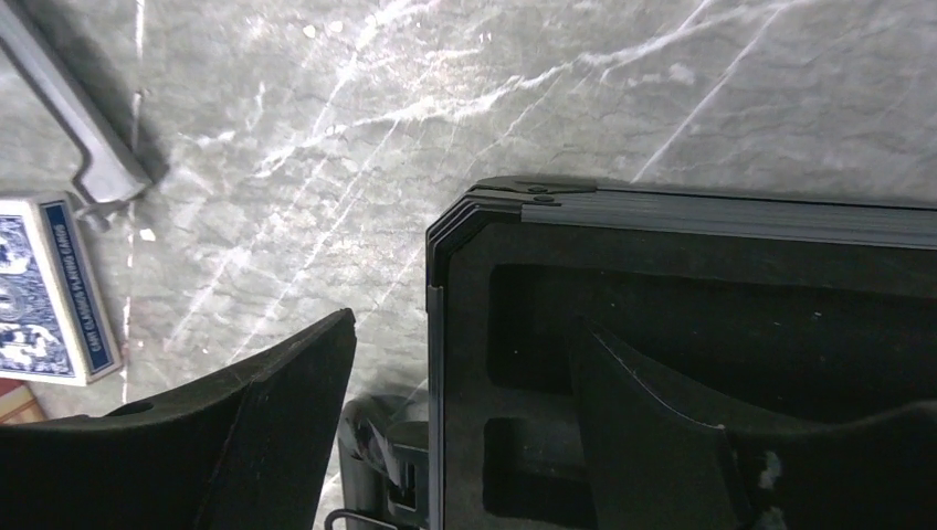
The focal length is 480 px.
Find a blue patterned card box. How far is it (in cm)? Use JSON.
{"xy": [44, 287], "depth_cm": 21.3}
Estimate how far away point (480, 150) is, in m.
0.178
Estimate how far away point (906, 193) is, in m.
0.158
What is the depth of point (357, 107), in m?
0.181
